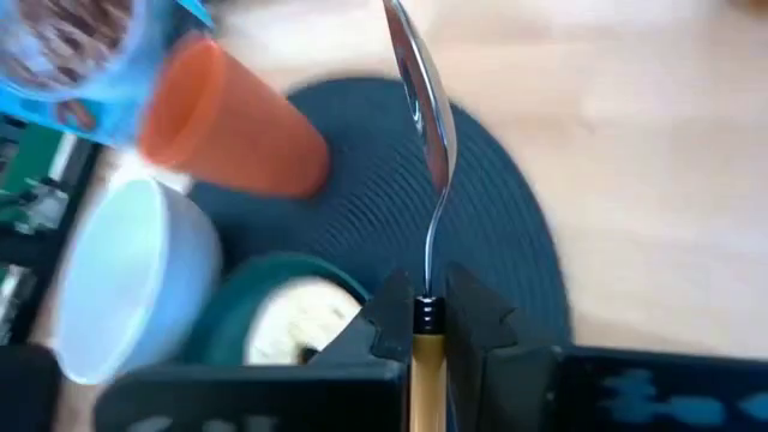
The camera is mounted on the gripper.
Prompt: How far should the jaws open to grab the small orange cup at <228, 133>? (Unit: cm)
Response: about 6.9 cm

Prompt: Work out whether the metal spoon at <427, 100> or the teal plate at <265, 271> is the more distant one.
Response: the teal plate

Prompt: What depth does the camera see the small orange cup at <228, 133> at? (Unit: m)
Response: about 0.216 m

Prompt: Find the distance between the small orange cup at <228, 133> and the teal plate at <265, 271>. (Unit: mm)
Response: about 92 mm

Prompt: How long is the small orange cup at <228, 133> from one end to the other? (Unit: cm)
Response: about 11.6 cm

